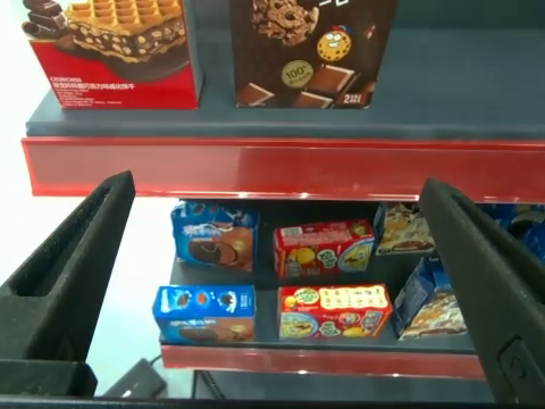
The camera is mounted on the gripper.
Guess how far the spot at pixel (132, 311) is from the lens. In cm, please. Its depth is about 109.8 centimeters.
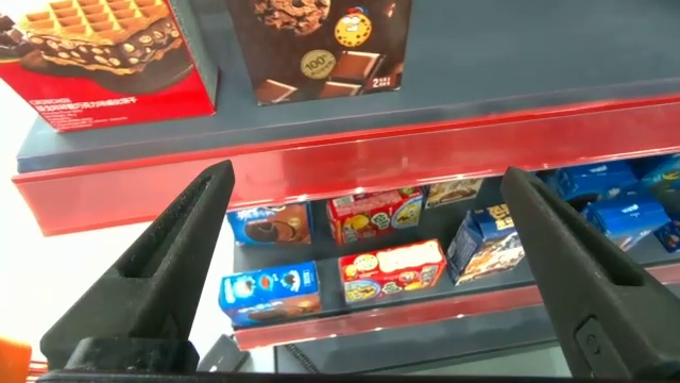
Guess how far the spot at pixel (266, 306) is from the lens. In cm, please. Its depth is about 46.1 centimeters.
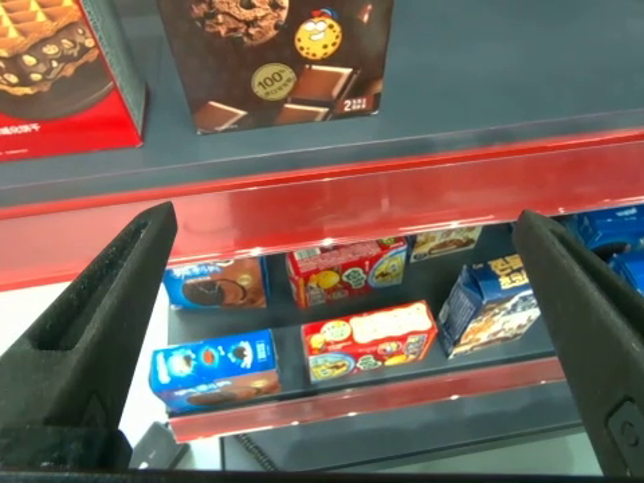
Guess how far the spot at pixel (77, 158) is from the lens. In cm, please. Its depth is about 18.5 centimeters.
